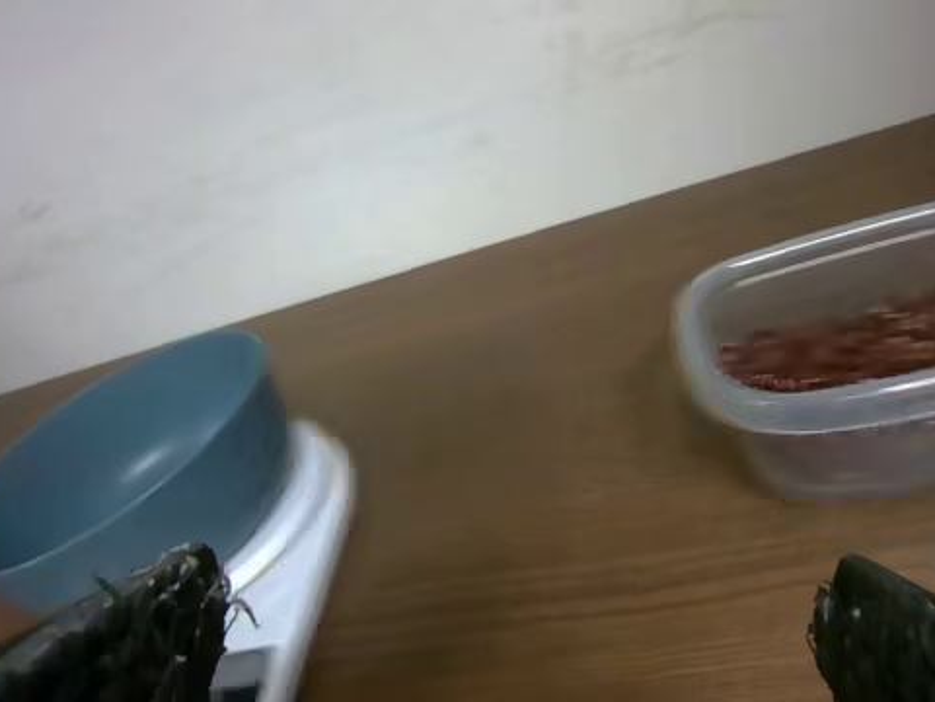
Tell me whether the bowl at 88,476 sits left of the fingers. Yes or no? Yes.
The white scale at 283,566 right of the gripper? Yes or no? No.
how far is the white scale in front of gripper along the direction its pointing About 16.6 centimeters.
How much more must the gripper move forward for its fingers to be level with the bowl at 88,476? 22.5 centimeters ahead.
